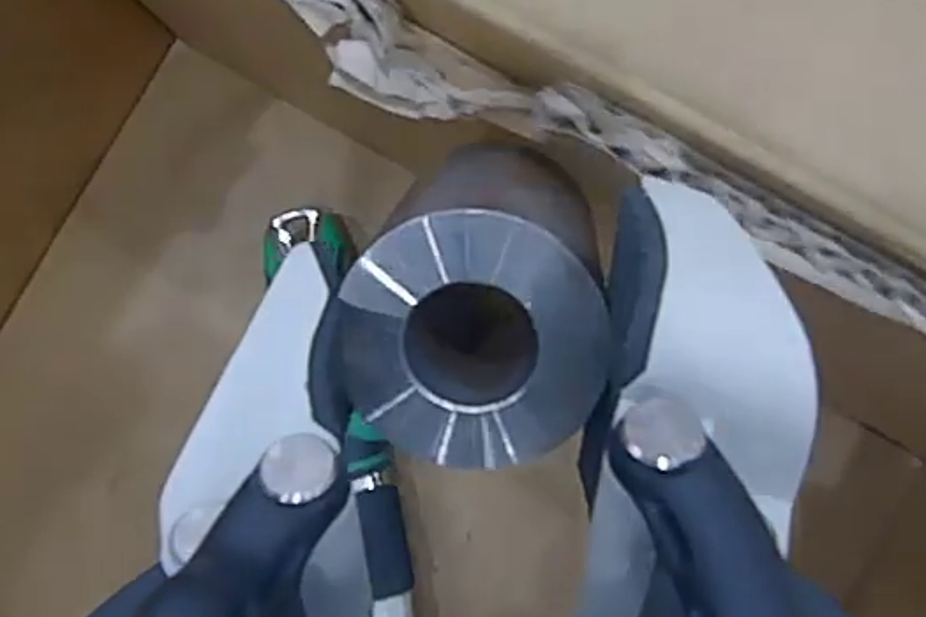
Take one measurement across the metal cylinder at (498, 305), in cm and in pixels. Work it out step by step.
Real size ≈ 3.3 cm
Edges: (341, 305), (605, 305)
Size in the image = 605 − 341 = 264 px
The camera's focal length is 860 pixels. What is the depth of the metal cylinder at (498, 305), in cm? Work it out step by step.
Depth = focal length × real size / size in the image = 860 × 3.3 / 264 = 10.8 cm
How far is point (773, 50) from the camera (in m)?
0.123
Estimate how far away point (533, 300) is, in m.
0.105
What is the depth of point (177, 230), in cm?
28.8
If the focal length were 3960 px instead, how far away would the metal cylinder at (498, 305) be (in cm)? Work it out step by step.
Depth = focal length × real size / size in the image = 3960 × 3.3 / 264 = 49.5 cm
